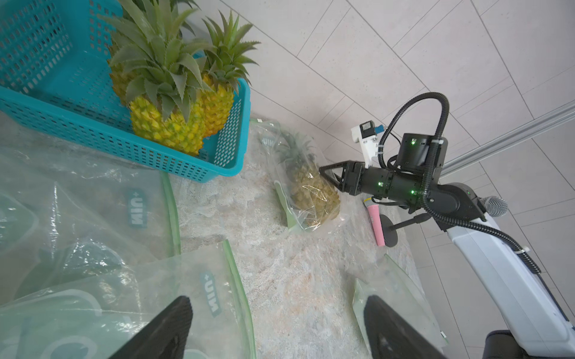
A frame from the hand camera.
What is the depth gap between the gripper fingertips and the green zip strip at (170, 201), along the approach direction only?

around 24.5 cm

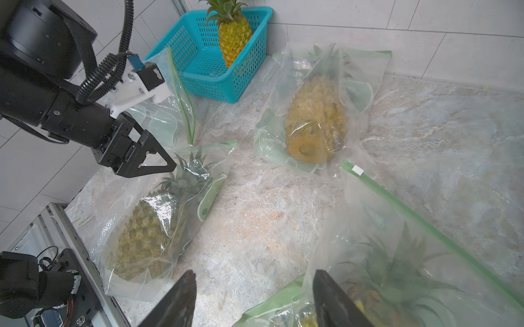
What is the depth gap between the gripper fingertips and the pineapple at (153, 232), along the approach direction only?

around 17.7 cm

